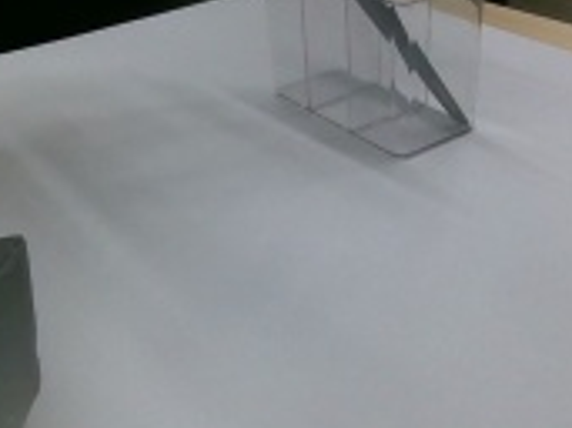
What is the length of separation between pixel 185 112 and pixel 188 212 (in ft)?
0.402

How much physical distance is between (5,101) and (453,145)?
12.17 inches

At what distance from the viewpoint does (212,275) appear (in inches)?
12.54

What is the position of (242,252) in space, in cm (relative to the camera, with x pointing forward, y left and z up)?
(33.2, 2.0, -1.8)

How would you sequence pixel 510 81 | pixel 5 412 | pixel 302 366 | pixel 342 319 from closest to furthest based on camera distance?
1. pixel 5 412
2. pixel 302 366
3. pixel 342 319
4. pixel 510 81

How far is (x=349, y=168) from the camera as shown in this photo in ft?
1.280

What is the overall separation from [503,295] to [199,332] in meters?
0.122

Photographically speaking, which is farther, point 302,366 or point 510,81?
point 510,81

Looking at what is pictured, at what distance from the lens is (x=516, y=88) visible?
0.456 m

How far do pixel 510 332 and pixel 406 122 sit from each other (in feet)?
0.480

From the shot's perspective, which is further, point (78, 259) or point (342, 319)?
point (78, 259)

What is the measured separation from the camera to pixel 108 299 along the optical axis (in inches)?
12.17

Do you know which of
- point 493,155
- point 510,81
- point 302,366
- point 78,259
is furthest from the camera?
point 510,81

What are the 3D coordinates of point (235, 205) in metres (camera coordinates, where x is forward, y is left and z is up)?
(0.366, 0.025, 0.004)

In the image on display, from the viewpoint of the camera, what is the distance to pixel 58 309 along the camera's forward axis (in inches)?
12.06

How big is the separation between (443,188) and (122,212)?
163mm

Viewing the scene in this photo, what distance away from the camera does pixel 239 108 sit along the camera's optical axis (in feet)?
1.525

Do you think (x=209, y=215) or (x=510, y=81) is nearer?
(x=209, y=215)

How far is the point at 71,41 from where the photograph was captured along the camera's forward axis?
1.998 feet

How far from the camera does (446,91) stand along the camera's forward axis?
0.389 metres

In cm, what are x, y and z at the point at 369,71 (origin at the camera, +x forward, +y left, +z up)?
(38.5, -4.4, 7.5)

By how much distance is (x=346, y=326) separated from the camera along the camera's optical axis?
284 millimetres

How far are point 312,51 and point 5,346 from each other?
0.357m
